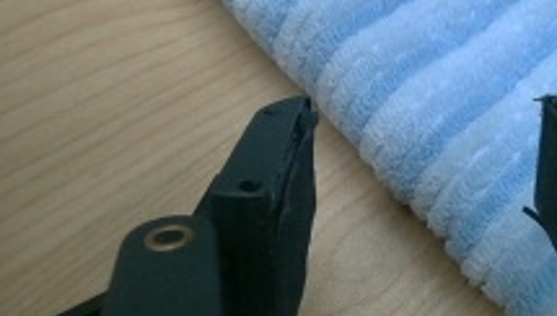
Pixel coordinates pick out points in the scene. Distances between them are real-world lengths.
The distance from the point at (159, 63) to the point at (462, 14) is 8.8 centimetres.
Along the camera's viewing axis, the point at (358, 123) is 13.8 centimetres out.
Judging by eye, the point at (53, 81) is 16.9 centimetres from the camera.
